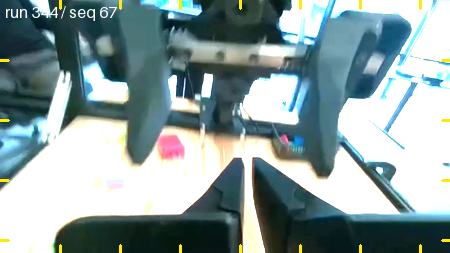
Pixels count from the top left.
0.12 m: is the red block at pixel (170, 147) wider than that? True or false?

False.

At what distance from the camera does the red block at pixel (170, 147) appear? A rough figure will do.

0.48 m.

